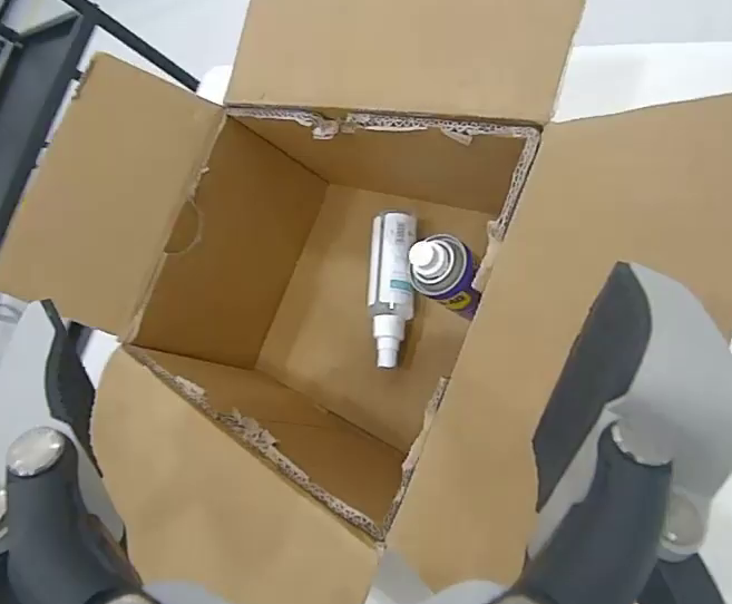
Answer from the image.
Which is farther out, the spray can at pixel (448, 273) or the white bottle at pixel (387, 282)? Tell me briefly. Answer: That's the white bottle.
What's the camera depth reading for the point at (279, 323)? Tell me briefly. Answer: The camera is 57.0 centimeters from the point at (279, 323).
Which has the lower depth value, the point at (417, 484) or the point at (155, 412)? Tell me briefly. Answer: The point at (417, 484).
Estimate the distance from the camera to the point at (255, 117). Tell me briefly. Answer: It's about 44.1 centimeters away.
Camera distance of the point at (726, 97)? Tell me briefly. Answer: The depth is 19.5 centimeters.
